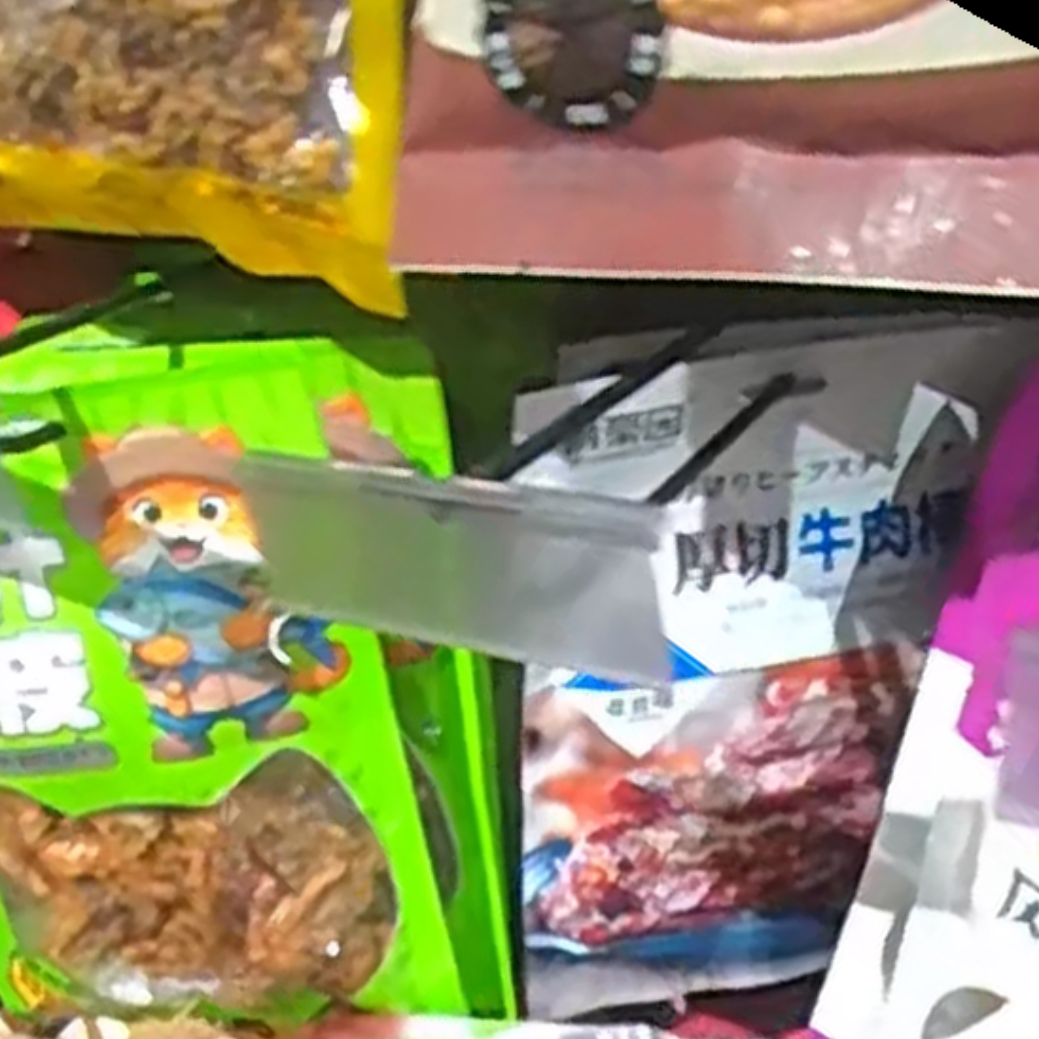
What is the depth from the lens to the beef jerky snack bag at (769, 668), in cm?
51.4
